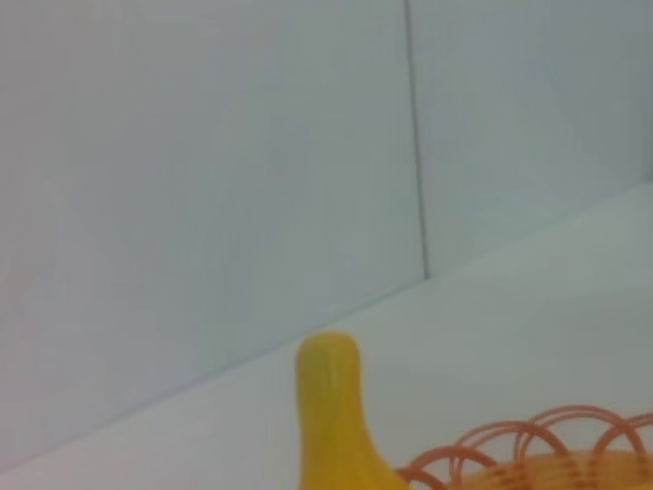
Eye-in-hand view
closer one (the surface at [405, 303], the surface at [155, 184]):
the surface at [155, 184]
the surface at [38, 237] z distance from camera:
469 mm
the surface at [510, 346] depth:
565 mm
depth reading for the surface at [548, 360]:
539 mm
